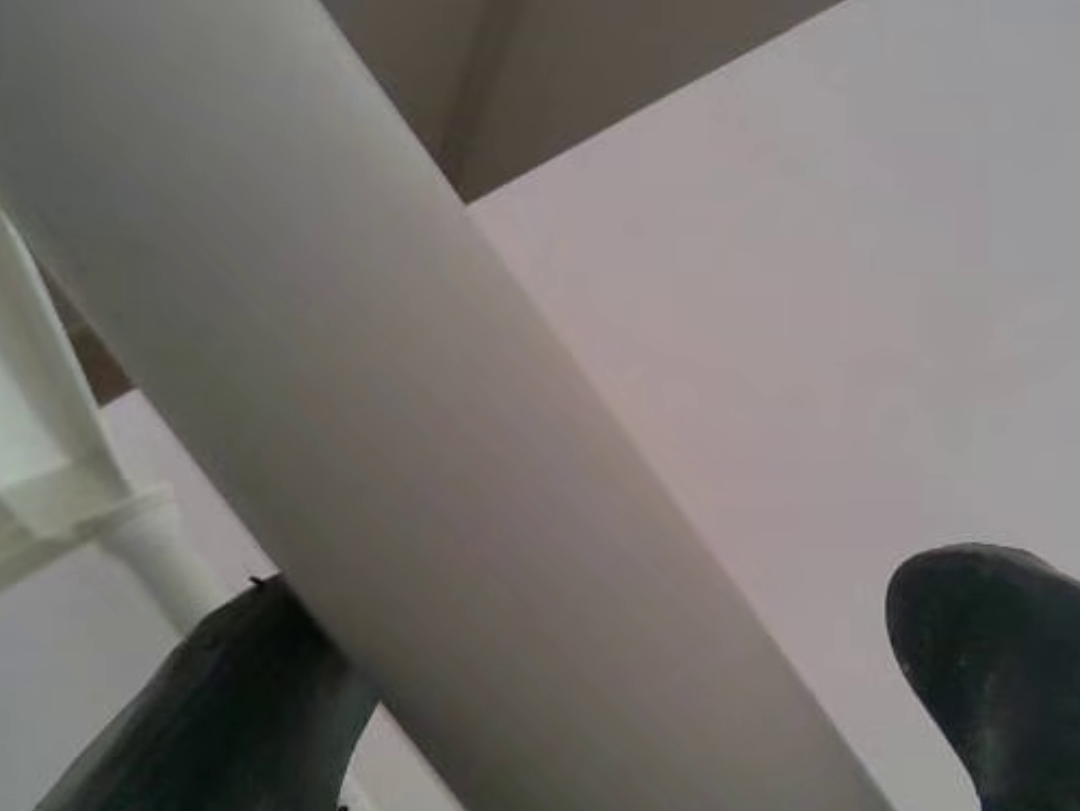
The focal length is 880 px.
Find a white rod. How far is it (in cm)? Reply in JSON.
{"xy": [204, 161], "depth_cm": 6.6}
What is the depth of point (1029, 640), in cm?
7.5
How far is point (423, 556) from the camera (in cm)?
6.9
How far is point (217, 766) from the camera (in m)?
0.06
